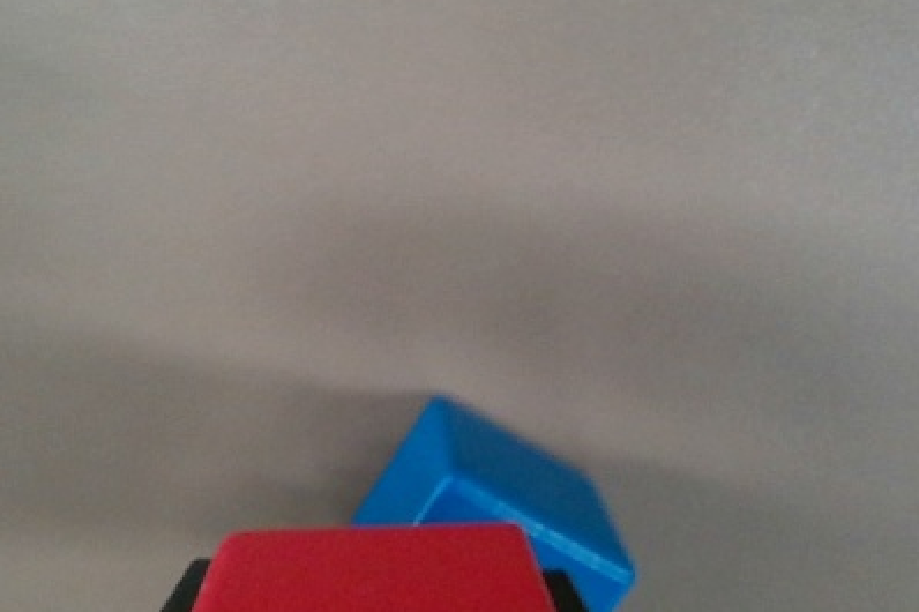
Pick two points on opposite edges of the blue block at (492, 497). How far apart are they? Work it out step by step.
Physical size ≈ 5.8 cm
Edges: (393, 458), (624, 550)
Size in the image = √((624 - 393)² + (550 - 458)²) = 249 px
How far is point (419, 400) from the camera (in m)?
0.228
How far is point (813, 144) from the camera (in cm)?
22.0
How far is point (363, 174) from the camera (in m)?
0.215
